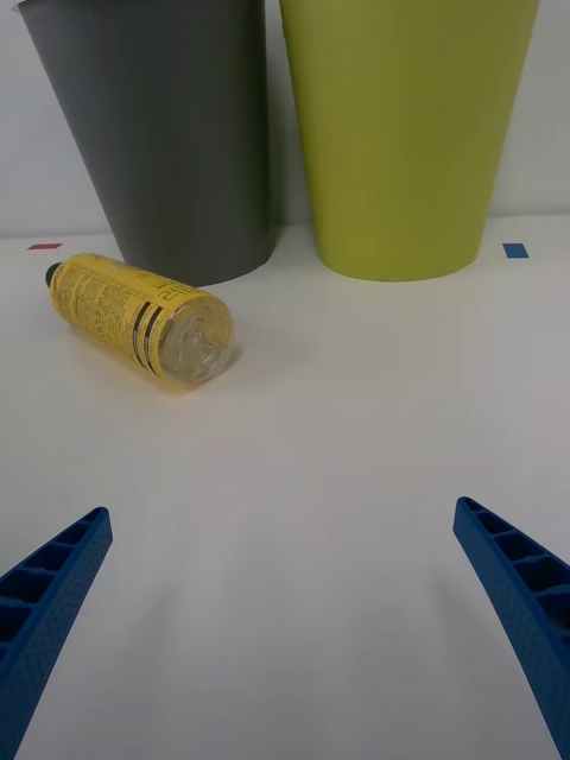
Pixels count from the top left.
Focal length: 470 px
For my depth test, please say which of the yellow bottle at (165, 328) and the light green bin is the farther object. Seen from the camera, of the yellow bottle at (165, 328) and the light green bin the further one is the light green bin.
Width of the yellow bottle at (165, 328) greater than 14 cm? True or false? False
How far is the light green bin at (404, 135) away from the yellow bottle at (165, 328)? The distance from the light green bin at (404, 135) to the yellow bottle at (165, 328) is 22.7 cm.
